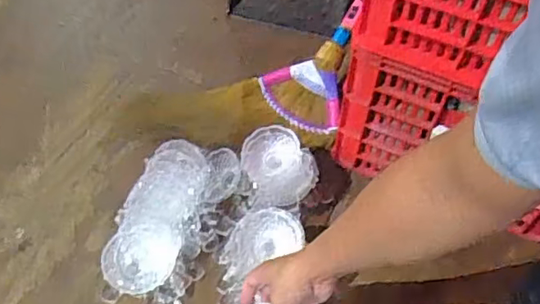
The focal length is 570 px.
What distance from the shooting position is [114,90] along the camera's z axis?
111.4cm

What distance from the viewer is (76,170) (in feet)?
3.29

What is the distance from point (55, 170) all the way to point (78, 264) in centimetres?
18.4

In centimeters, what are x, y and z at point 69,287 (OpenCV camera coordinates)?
(-31.8, 21.5, 89.4)

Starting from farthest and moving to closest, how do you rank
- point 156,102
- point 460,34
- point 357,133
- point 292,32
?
1. point 292,32
2. point 156,102
3. point 357,133
4. point 460,34

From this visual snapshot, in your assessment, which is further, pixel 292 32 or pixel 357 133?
pixel 292 32

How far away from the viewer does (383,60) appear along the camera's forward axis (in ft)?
2.65

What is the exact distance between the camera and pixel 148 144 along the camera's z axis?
104.8 centimetres

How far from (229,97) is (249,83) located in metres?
0.05

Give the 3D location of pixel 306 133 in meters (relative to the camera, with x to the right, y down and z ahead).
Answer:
(0.070, -0.036, 1.087)

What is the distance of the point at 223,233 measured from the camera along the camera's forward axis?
37.44 inches

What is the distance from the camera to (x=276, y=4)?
4.139ft

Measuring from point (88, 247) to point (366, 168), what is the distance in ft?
1.63

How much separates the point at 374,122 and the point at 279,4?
0.47 meters

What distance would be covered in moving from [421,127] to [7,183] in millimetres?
705

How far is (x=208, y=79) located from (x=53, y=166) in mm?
353

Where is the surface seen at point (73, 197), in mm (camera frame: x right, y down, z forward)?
(-341, 80, 985)

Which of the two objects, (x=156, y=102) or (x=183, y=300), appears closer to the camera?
(x=183, y=300)

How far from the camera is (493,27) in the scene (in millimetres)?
703

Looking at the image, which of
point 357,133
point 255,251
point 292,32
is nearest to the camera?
point 255,251

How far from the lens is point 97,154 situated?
1.03 metres

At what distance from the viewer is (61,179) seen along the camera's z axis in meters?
0.99

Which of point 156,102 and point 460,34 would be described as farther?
point 156,102
